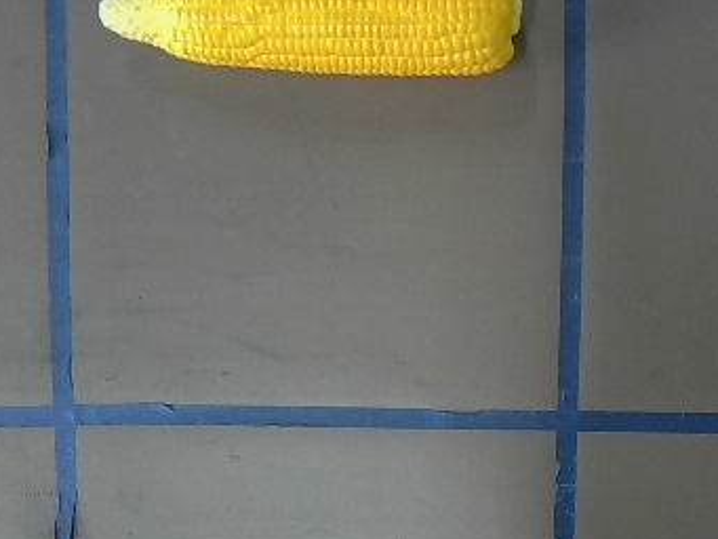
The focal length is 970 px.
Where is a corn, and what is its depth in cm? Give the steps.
Pixel: (401, 11)
Opposite edges: (100, 11), (519, 11)
Span in the image = 519 − 100 = 419 px
True span ≈ 18.3 cm
Depth = focal length × true span ÷ span in the image = 970 × 18.3 ÷ 419 = 42.4 cm
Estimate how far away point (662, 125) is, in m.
0.445
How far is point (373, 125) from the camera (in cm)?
45.0
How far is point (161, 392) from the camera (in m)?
0.461
